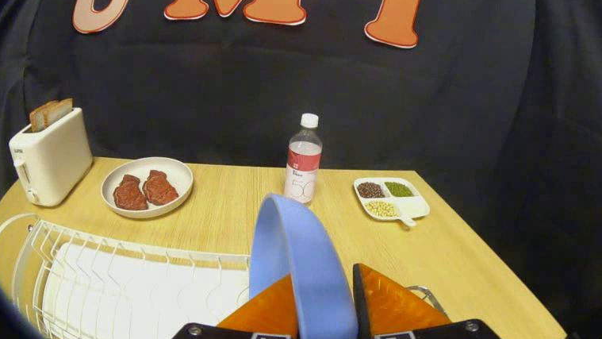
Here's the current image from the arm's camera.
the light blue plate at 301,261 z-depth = 0.110 metres
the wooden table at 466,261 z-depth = 0.356 metres
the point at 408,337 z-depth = 0.062 metres
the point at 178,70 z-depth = 0.553 metres
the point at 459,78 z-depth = 0.610 metres
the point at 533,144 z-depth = 0.578 metres
